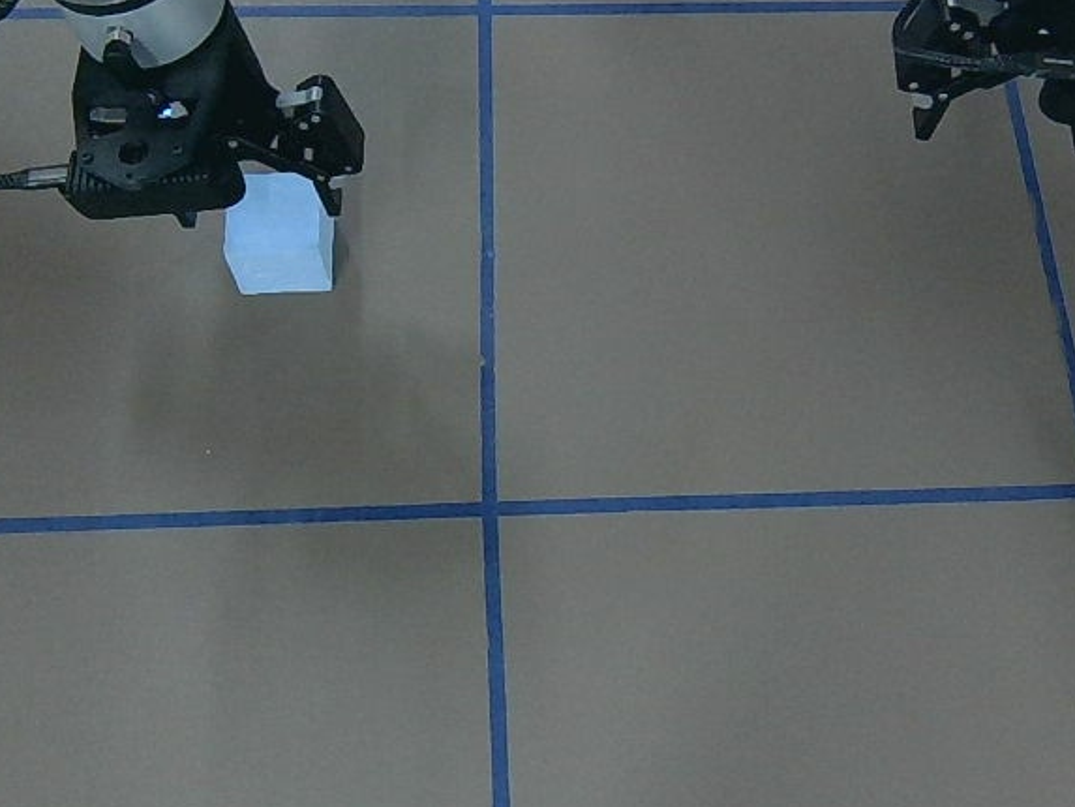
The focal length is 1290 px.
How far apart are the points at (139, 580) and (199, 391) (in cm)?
12.8
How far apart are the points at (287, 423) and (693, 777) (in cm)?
34.1
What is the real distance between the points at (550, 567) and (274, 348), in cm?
24.0
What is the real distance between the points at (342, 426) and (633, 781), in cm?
29.0
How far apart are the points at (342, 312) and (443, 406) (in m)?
0.099
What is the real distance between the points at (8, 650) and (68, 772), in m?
0.084
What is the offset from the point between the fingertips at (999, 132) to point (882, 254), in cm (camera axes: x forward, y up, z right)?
19.7, -5.4, -2.0
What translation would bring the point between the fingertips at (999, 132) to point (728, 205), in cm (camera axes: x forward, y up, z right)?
20.4, -1.9, -12.9
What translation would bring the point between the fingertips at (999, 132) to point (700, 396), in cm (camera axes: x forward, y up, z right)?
14.7, -15.4, -15.4
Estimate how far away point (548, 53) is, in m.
0.981
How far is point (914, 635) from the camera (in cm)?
81.4
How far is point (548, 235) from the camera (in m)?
0.918
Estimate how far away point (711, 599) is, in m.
0.814
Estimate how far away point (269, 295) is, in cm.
88.3
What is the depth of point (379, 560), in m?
0.816
